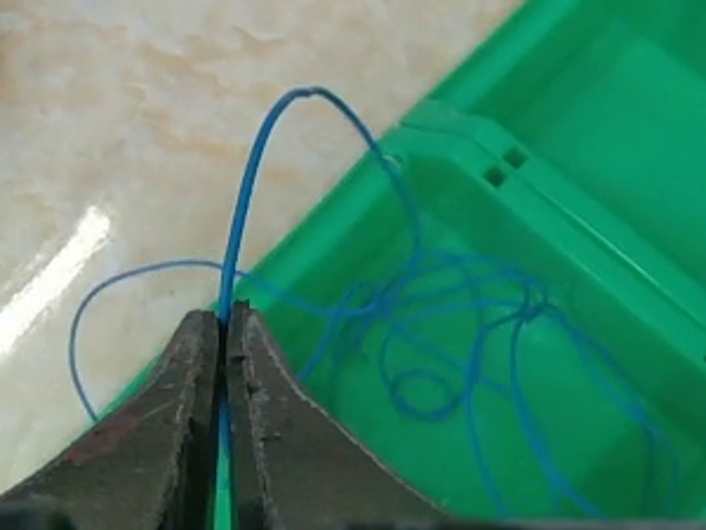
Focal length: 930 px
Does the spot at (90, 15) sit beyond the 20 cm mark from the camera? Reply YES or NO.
YES
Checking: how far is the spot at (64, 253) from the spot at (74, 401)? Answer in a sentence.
It's about 6.7 cm.
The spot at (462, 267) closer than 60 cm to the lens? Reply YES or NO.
YES
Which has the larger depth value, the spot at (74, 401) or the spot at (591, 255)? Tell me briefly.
Looks like the spot at (74, 401).
